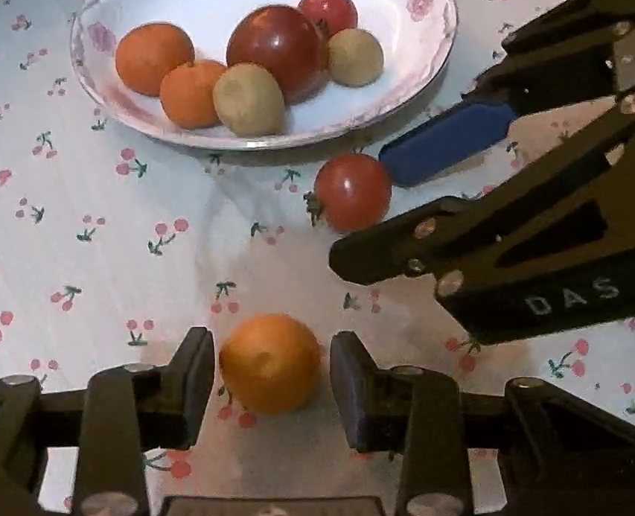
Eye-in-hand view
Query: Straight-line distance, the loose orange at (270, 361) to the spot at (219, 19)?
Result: 194 millimeters
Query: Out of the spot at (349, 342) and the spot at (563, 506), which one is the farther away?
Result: The spot at (349, 342)
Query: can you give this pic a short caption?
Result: two robot grippers reaching for small fruit
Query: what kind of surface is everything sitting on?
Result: it's all on a white tablecloth with a little red and pink cherry print.
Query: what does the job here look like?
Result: picking up small fruit with grippers
